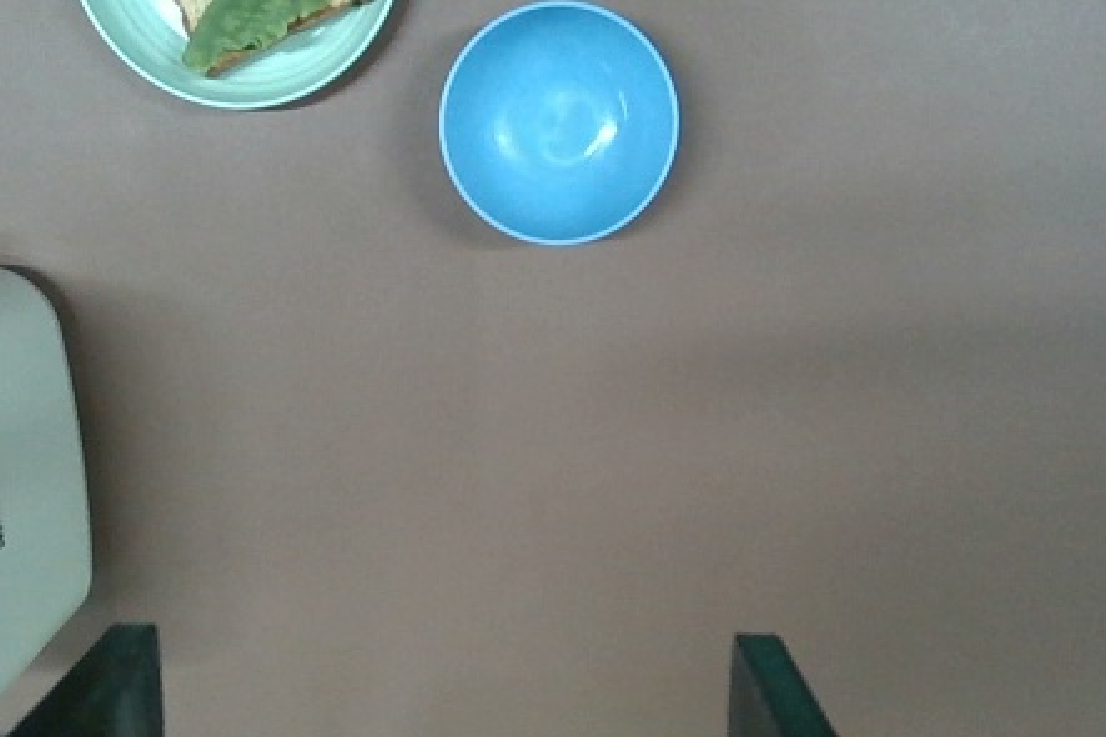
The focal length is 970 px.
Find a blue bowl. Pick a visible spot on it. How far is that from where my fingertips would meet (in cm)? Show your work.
Where the fingertips would meet: at (446, 686), depth: about 16.4 cm
Blue bowl: at (557, 116), depth: about 58.2 cm
Forward = object depth - fingertip depth = 58.2 - 16.4 = 41.8 cm
Right of the fingertips: about 4.1 cm
Down from the fingertips: about -18.5 cm
Total distance = sqrt(forward^2 + right^2 + down^2) = sqrt(41.8^2 + 4.1^2 + (-18.5)^2) = 45.9 cm
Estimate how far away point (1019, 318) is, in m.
0.614
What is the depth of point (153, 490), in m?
0.655
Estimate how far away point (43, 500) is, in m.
0.578
